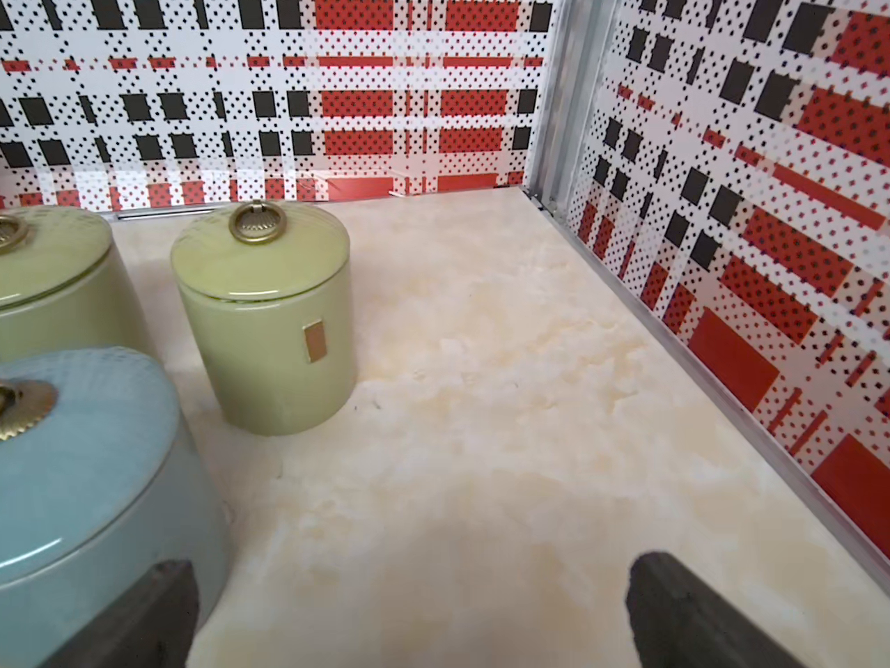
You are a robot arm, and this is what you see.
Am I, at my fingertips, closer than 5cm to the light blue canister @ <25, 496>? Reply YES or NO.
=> NO
